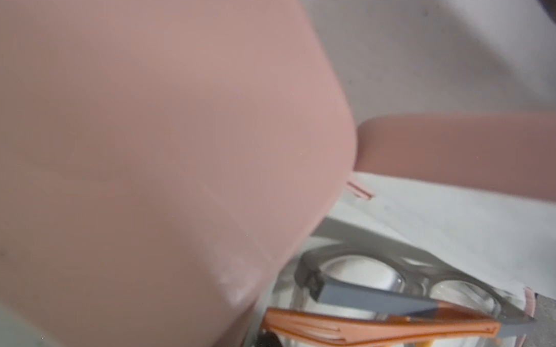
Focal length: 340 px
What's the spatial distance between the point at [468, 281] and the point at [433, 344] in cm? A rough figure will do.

3 cm

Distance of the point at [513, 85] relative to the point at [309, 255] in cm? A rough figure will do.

12 cm

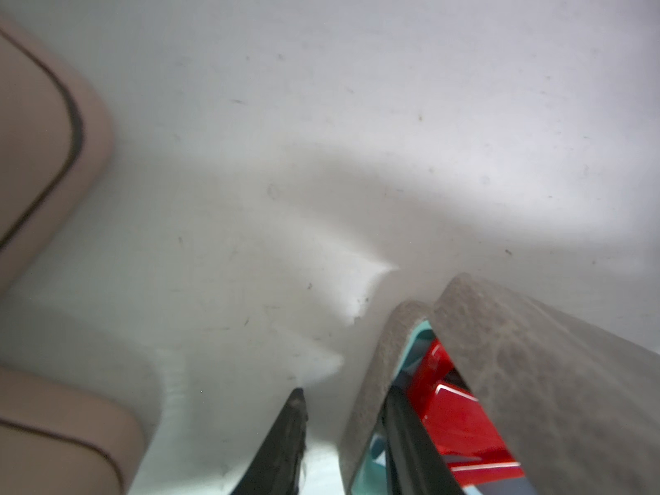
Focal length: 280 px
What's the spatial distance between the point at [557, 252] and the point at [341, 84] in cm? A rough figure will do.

11 cm

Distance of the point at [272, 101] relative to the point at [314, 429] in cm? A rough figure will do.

10 cm

